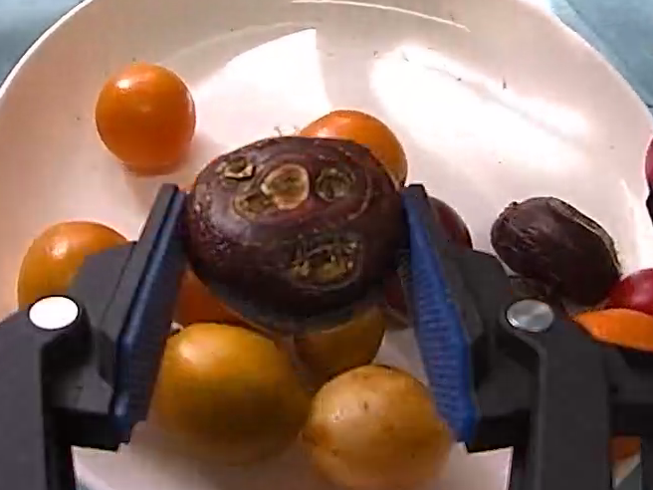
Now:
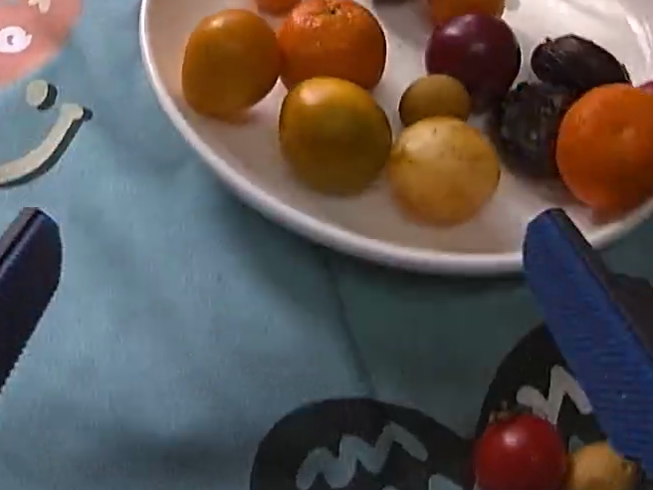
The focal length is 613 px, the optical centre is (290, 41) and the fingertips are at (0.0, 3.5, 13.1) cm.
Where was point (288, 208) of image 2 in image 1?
out of view
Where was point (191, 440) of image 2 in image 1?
out of view
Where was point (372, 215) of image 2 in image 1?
[289, 487]
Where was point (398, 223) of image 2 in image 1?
out of view
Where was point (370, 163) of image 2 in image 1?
[281, 438]
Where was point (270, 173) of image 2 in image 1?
[149, 451]
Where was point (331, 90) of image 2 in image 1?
[221, 347]
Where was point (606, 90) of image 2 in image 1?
[592, 315]
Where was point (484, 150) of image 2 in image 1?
[430, 429]
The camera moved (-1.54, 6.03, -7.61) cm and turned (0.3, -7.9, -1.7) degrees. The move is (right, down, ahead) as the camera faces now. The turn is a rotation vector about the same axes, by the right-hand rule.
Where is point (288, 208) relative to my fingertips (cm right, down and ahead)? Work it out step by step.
Match in image 1: out of view, so can't triangulate
Depth ≈ 18.4 cm
Right of the camera = (x - centre x) * depth / focal length = (288 - 290) * 18.4 / 613 = -0.1 cm
Down from the camera = (y - centre y) * depth / focal length = (208 - 41) * 18.4 / 613 = 5.0 cm
From the fingertips = (right, down, depth) - fingertips = (-0.1, 5.0, 18.4) - (0.0, 3.5, 13.1) = (-0.1, 1.5, 5.3) cm
Between the fingers? no
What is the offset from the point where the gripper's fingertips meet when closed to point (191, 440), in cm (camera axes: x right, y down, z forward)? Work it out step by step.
Match in image 1: out of view, so can't triangulate
Depth ≈ 15.8 cm
Right of the camera ≈ -3.0 cm
Down from the camera ≈ 12.3 cm
From the fingertips = (right, down, depth) - fingertips = (-3.0, 12.3, 15.8) - (0.0, 3.5, 13.1) = (-3.0, 8.8, 2.7) cm
Between the fingers? no
